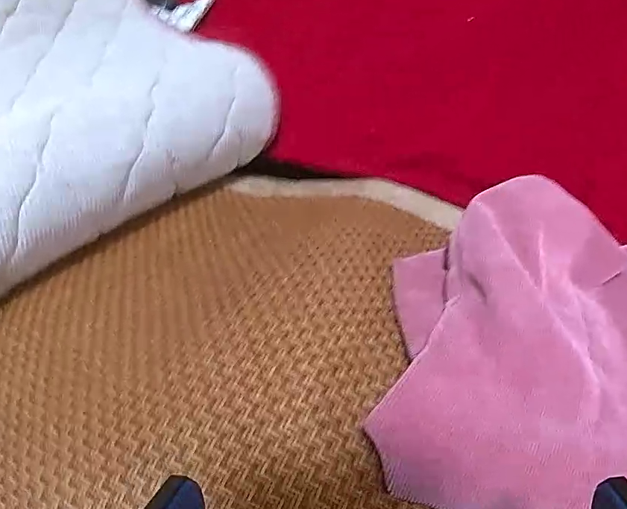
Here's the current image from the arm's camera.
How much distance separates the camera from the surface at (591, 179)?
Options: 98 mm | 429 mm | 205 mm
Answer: 429 mm
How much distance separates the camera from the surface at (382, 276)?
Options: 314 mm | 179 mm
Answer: 314 mm
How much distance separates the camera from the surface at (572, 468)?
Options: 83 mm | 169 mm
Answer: 169 mm
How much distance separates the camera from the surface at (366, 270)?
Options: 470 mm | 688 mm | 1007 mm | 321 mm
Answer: 321 mm
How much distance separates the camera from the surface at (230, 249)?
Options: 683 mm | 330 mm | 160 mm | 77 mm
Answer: 330 mm
